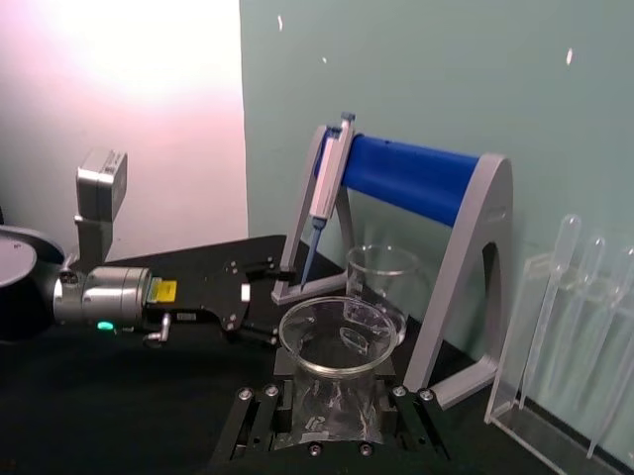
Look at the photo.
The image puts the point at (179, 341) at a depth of 51.3 centimeters.
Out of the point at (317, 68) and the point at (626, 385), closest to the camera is the point at (626, 385).
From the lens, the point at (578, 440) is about 38.9 centimeters away.
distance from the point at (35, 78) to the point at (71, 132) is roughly 12.0 centimeters
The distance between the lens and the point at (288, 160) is 86.7 centimeters.
